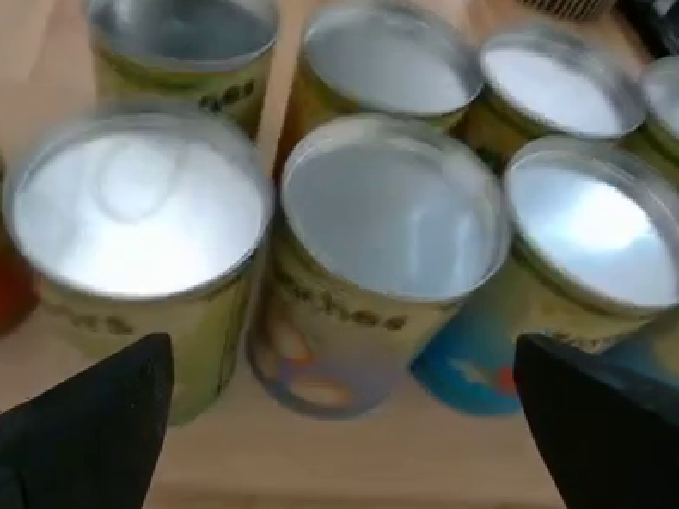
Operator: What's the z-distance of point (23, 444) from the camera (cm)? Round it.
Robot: 6 centimetres
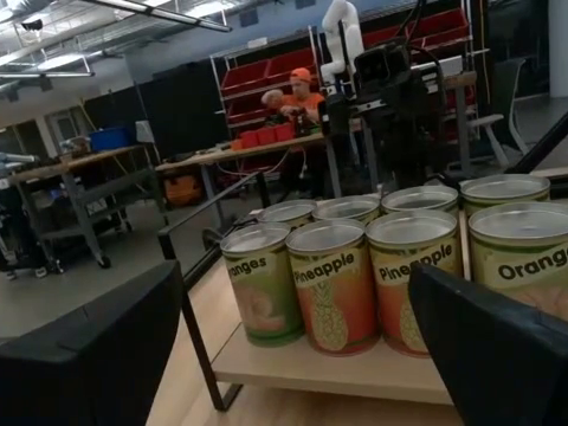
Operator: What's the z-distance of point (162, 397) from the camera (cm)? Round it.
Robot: 36 centimetres
